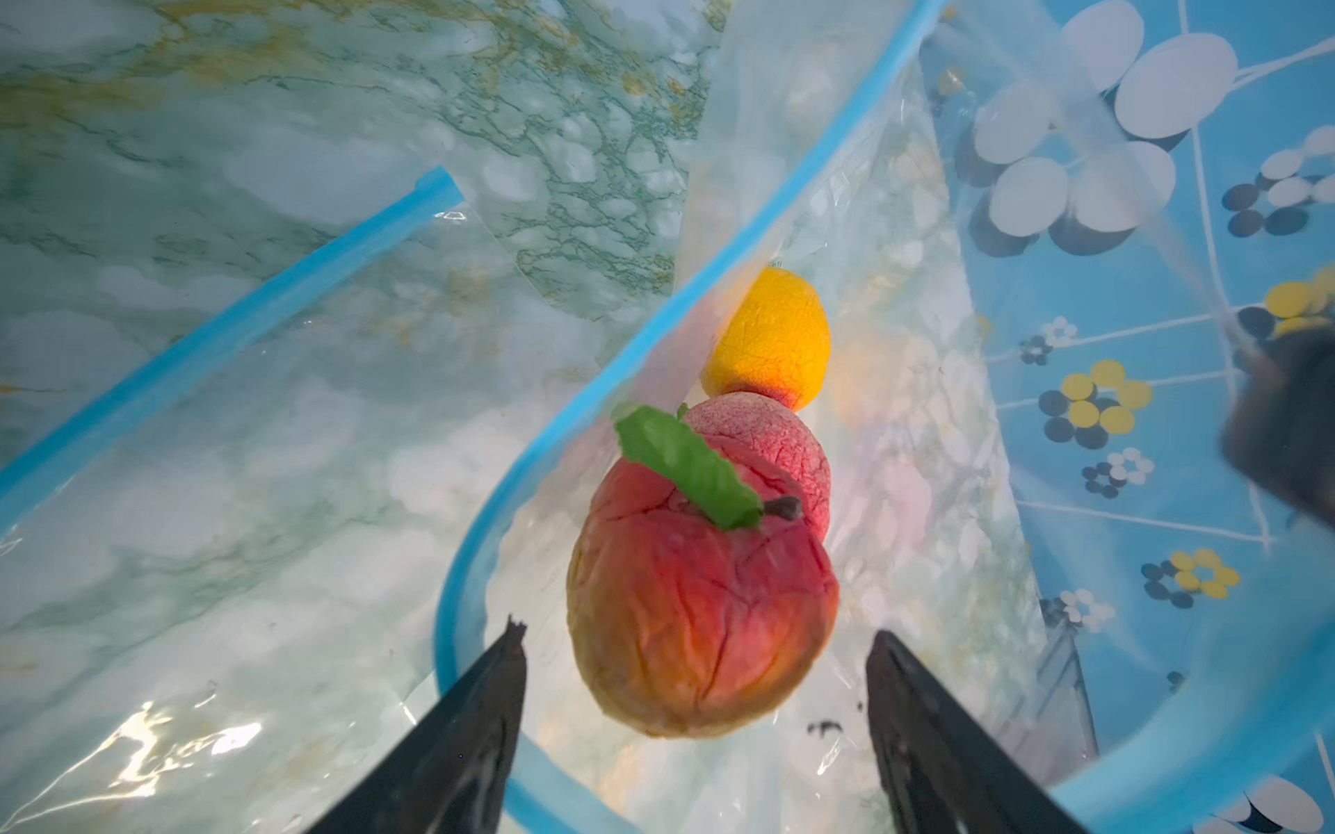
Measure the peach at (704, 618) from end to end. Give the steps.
Physical span: about 6.1 cm
Edges: (568, 574), (816, 656)
Span in pixels = sqrt((816 - 568)^2 + (656 - 574)^2) = 261 px
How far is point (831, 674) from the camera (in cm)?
32.7
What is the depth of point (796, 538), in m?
0.12
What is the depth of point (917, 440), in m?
0.43
